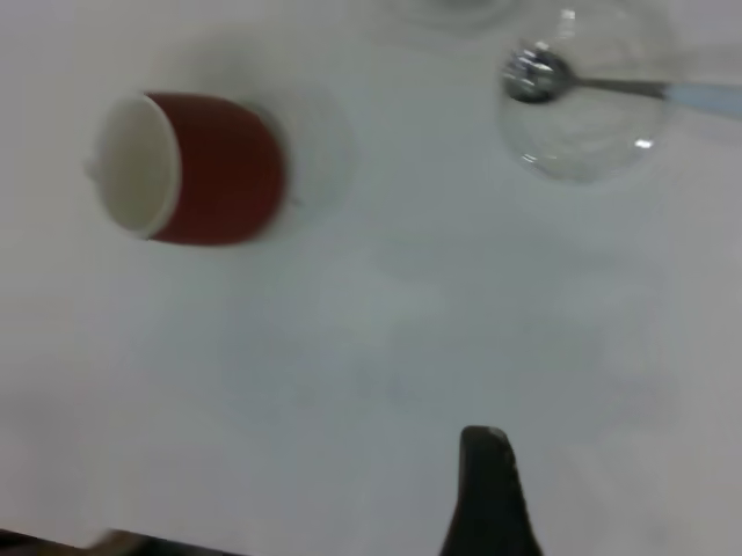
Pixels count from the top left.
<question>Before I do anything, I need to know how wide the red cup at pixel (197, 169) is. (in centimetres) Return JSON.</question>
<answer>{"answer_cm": 12}</answer>
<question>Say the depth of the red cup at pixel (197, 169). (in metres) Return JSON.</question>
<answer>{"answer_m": 0.39}</answer>
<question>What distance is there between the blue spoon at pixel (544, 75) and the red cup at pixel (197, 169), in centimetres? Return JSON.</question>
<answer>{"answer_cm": 19}</answer>
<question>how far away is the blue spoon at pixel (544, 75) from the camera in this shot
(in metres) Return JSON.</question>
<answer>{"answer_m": 0.36}</answer>
